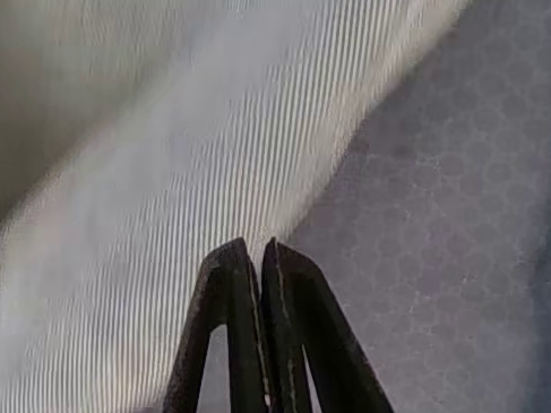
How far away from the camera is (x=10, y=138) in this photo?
0.627 ft

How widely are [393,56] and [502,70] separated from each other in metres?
0.034

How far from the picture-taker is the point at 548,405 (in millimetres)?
195

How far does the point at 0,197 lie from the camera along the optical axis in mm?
196

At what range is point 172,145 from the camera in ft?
0.563

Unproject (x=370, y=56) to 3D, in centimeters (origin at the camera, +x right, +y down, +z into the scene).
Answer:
(2.0, -3.2, 16.2)

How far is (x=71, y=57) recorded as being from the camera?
0.604 ft

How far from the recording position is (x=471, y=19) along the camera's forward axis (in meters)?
0.183

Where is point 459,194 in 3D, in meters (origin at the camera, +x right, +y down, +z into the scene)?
(0.046, -0.003, 0.192)

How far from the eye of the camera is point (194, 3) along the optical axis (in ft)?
0.575

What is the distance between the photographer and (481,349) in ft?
0.653

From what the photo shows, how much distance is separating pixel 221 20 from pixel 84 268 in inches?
2.67

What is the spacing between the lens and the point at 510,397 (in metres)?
0.199

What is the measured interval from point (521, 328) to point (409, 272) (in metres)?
0.032

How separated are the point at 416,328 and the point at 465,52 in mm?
72

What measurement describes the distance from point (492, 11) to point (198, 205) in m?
0.083

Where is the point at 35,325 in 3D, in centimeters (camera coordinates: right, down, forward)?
(-6.2, 3.1, 18.1)

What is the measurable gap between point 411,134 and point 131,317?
0.083m
